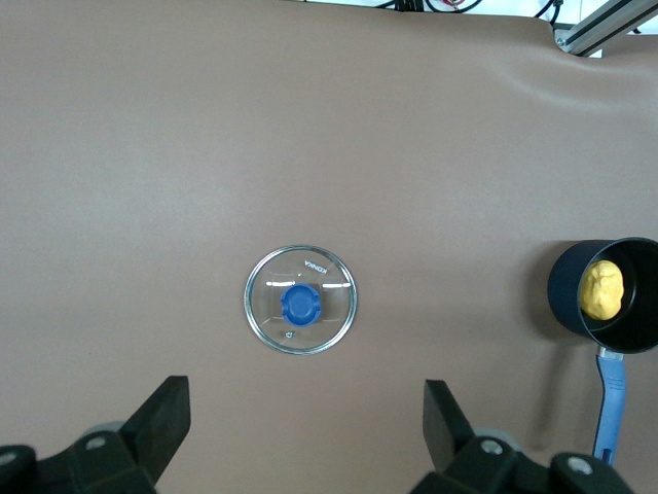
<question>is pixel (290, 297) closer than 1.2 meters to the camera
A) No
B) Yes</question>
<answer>B</answer>
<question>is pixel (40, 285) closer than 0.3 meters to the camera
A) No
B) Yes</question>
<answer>A</answer>
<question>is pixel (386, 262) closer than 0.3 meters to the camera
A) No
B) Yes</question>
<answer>A</answer>
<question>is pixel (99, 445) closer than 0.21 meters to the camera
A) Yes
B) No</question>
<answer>A</answer>
